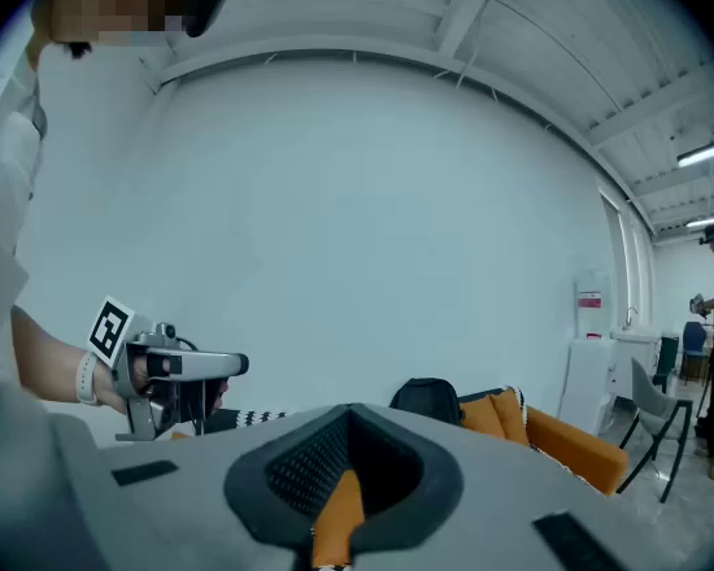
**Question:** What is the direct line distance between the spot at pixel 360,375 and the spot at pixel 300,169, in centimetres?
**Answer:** 93.4 cm

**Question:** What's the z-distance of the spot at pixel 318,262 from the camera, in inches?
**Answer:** 30.4 in

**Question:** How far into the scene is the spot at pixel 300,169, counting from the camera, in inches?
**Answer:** 31.9 in

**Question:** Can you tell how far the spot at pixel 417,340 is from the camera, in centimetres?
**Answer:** 78.2 cm

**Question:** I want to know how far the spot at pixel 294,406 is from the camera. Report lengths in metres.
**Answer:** 0.685 m

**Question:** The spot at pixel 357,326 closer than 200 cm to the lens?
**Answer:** yes

